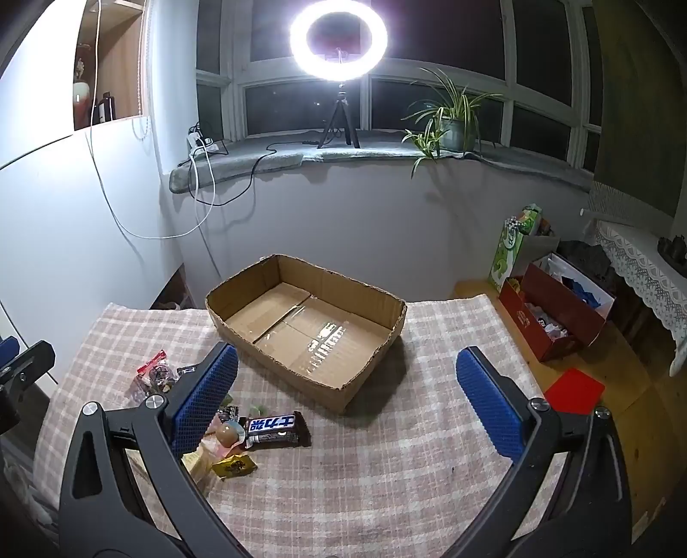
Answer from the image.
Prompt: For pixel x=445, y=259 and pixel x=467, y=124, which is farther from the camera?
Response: pixel x=445, y=259

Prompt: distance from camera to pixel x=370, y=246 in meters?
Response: 0.815 m

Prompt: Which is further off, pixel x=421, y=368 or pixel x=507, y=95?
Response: pixel x=507, y=95

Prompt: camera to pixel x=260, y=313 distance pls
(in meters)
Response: 0.417 m

